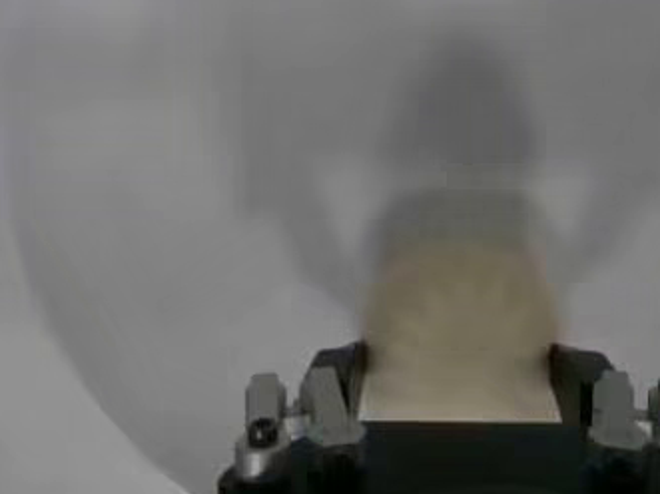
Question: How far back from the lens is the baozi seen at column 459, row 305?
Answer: 0.238 meters

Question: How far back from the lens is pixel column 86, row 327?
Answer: 0.234 meters

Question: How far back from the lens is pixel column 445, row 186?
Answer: 0.245 meters

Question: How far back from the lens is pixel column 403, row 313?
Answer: 0.241 meters

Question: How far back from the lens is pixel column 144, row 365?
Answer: 0.235 meters

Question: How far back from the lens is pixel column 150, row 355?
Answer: 0.237 meters

